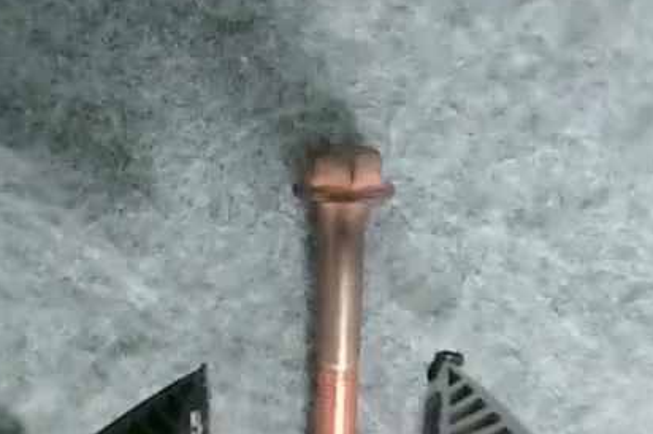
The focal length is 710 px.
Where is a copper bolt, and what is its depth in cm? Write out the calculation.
Position in the image: (335, 314)
Edge pixels: (342, 150), (356, 431)
Size in pixels = sqrt((356 - 342)^2 + (431 - 150)^2) = 281 px
Actual size ≈ 6.2 cm
Distance from the camera = focal length * actual size / size in pixels = 710 * 6.2 / 281 = 15.7 cm
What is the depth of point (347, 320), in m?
0.151
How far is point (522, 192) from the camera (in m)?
0.155
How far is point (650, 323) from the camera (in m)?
0.163
